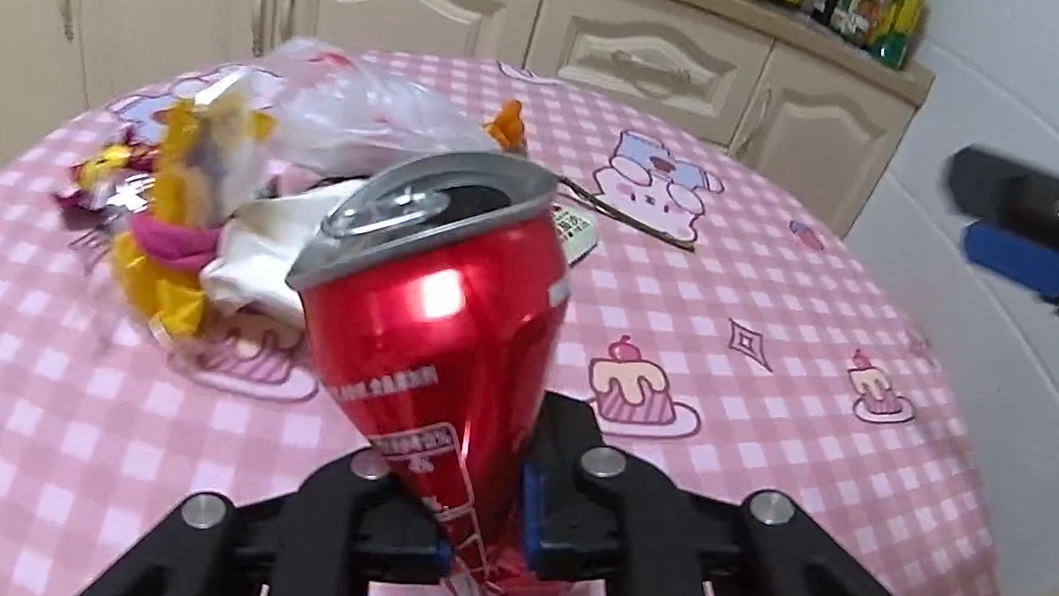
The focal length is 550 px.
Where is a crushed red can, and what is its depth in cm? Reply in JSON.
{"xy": [433, 284], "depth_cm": 7.0}
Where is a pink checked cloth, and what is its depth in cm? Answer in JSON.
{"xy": [819, 372], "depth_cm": 23.0}
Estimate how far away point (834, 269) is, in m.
0.314
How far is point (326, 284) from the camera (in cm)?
7.3
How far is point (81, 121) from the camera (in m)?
0.262
